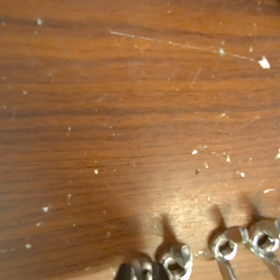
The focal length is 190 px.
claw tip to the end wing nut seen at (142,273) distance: 15 mm.
